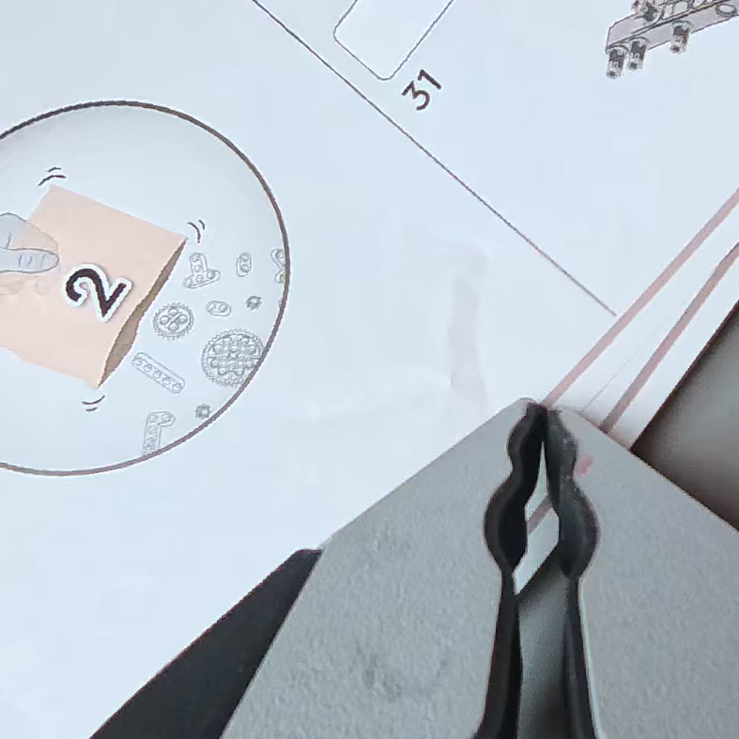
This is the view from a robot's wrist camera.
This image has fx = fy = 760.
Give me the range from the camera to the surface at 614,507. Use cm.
9.6cm
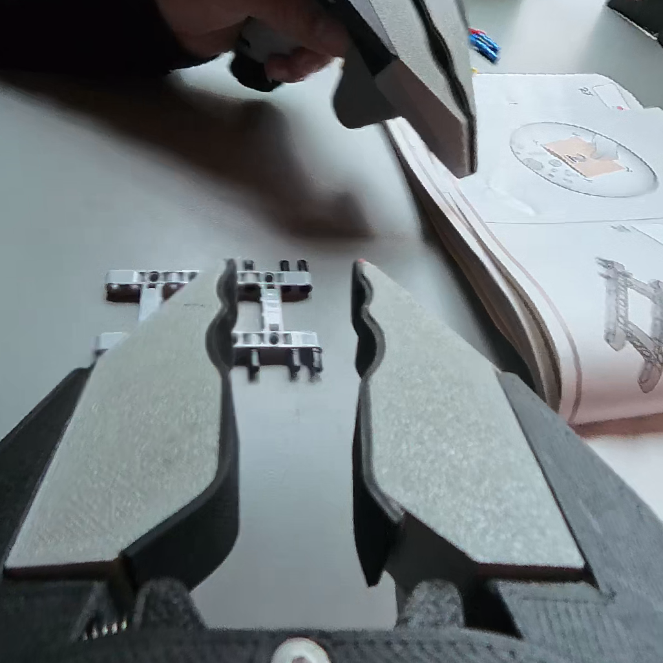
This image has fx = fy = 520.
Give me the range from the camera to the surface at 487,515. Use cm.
7.2cm
